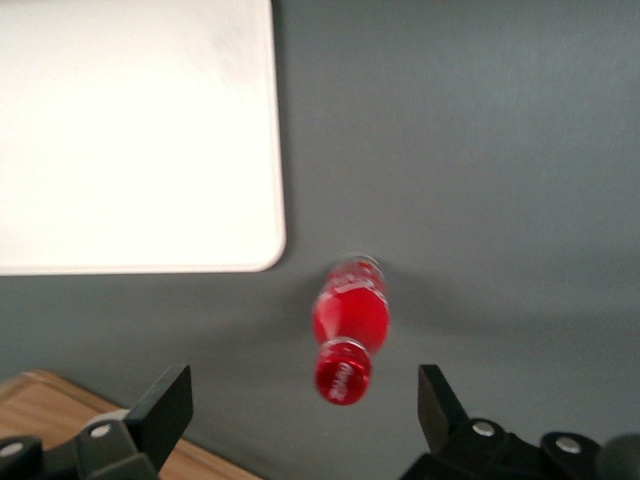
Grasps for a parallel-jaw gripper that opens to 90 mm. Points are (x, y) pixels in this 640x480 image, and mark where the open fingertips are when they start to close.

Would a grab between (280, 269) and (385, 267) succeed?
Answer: No

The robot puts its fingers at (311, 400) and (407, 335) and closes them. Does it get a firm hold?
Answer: Yes

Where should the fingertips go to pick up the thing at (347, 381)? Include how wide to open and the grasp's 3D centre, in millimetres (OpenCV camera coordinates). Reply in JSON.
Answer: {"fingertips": [[299, 346], [388, 356]], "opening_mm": 48, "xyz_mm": [10, 61, 210]}

